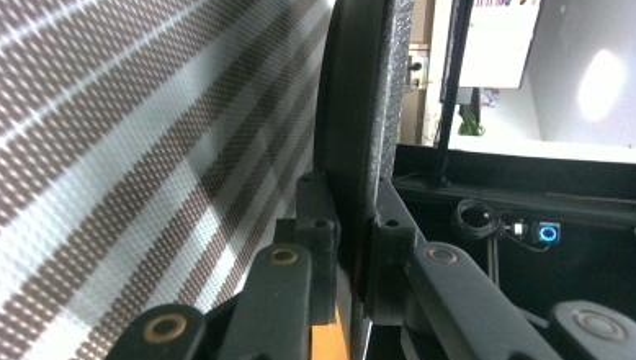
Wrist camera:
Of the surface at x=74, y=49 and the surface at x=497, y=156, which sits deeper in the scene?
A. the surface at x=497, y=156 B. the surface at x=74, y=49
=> A
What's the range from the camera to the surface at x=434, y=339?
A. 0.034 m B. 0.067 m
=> B
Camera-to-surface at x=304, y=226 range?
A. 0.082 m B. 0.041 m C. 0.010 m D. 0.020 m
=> A
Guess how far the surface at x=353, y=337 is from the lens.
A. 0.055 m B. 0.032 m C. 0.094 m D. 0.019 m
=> C
